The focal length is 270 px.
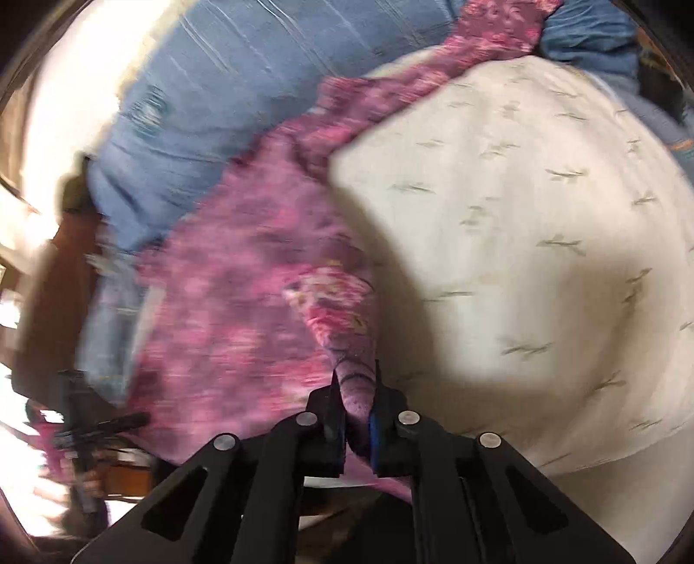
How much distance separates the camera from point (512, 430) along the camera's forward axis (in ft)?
0.306

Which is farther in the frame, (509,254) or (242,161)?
(242,161)

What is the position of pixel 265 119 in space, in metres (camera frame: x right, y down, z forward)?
(-0.158, -0.329, 0.401)

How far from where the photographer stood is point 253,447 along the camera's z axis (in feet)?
0.223

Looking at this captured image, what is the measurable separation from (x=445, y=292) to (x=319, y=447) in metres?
0.102

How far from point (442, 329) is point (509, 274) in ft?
0.151

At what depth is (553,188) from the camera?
0.109 metres

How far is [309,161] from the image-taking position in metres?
0.253

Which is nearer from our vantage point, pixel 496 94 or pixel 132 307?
pixel 496 94

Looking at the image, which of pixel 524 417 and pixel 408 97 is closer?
pixel 524 417

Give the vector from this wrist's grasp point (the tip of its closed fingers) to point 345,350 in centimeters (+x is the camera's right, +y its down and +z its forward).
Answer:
(-0.3, -1.4, -2.2)

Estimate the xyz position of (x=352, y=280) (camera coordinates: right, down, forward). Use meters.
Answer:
(0.001, -0.008, 0.145)

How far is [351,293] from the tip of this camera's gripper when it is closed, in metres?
0.038

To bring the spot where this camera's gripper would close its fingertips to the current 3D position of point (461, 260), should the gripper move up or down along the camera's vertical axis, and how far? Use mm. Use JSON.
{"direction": "up", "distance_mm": 56}

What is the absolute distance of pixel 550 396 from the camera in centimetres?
8.9

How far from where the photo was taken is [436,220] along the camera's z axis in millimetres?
152

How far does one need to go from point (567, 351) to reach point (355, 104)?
339 mm

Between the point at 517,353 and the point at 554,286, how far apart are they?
0.127 feet

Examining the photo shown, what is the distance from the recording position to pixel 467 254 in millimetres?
135

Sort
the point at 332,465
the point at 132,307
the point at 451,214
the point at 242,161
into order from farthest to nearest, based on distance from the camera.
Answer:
the point at 132,307, the point at 242,161, the point at 451,214, the point at 332,465

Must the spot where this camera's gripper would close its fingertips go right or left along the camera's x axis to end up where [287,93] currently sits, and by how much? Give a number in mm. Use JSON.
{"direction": "left", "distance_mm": 111}

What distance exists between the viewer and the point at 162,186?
0.522 metres

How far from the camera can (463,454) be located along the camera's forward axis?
0.064 m

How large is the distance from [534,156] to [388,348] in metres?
0.151

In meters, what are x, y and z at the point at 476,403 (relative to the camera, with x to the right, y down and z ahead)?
(0.059, 0.051, 0.108)

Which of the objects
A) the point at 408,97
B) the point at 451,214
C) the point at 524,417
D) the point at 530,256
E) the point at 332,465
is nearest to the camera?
the point at 332,465

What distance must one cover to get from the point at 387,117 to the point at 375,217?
130mm
